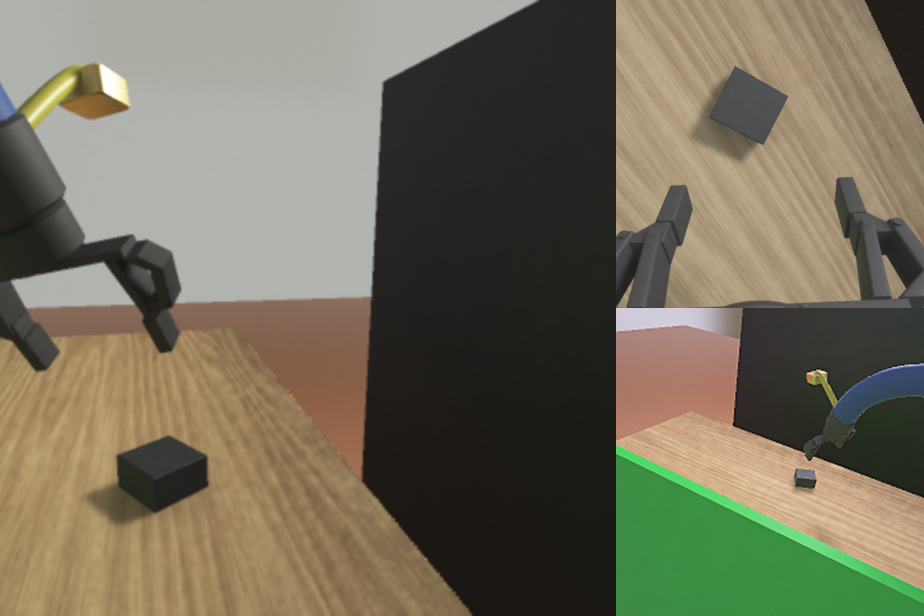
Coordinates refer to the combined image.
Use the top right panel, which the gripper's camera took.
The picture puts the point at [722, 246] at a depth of 331 millimeters.
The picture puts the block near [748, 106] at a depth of 288 millimeters.
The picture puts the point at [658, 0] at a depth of 291 millimeters.
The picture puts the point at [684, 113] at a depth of 307 millimeters.
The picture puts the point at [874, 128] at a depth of 353 millimeters.
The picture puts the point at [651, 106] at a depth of 300 millimeters.
